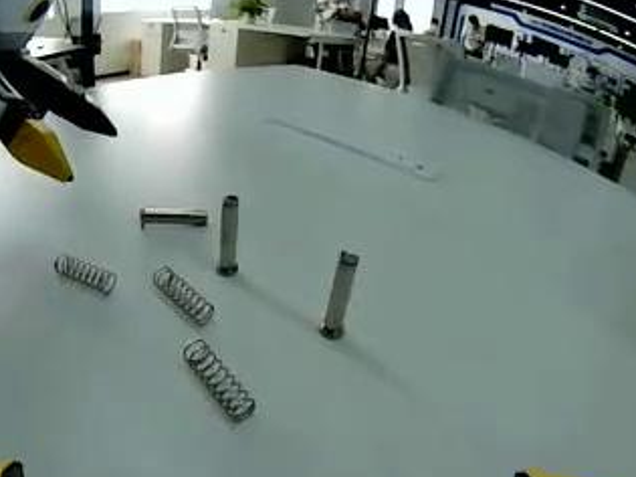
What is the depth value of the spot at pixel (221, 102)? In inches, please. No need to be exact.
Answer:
30 inches.
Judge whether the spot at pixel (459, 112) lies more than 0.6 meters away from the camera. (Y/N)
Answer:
Y.
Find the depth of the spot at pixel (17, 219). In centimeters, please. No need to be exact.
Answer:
32 centimeters.
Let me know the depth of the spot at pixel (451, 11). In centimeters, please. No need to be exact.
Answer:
453 centimeters.
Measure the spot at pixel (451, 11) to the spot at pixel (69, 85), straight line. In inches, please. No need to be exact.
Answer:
210 inches.
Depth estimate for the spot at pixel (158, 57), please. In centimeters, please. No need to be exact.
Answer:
401 centimeters.
